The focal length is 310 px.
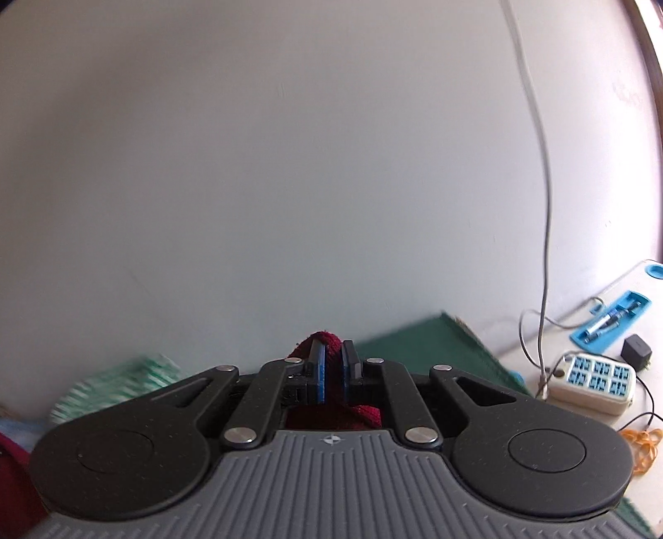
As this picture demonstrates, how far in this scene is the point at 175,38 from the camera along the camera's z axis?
30.2cm

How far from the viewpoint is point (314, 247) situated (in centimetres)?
42.7

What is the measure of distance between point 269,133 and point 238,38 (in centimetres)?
15.1

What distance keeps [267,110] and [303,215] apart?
150 millimetres

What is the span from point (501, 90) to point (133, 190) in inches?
22.54

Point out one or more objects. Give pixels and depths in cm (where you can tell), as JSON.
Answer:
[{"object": "grey cable", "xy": [549, 207]}, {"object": "white power strip", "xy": [593, 384]}, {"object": "striped garment", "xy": [120, 382], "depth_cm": 39.8}, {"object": "blue tray", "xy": [611, 319]}]

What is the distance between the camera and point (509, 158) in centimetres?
41.4

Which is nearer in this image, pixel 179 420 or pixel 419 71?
pixel 179 420

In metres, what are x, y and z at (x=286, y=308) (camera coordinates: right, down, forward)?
(-0.069, 0.056, 0.451)

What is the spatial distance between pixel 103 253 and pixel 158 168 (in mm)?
165

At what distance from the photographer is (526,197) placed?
438 mm

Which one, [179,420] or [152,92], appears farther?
[152,92]

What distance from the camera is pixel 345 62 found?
34.8cm

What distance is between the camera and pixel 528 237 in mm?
461

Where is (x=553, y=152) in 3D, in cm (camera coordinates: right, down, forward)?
(38.6, -20.7, 41.6)

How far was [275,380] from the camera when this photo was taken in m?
0.080

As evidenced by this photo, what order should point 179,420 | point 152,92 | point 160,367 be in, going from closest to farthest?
1. point 179,420
2. point 152,92
3. point 160,367

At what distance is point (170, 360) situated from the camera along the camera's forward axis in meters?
0.440
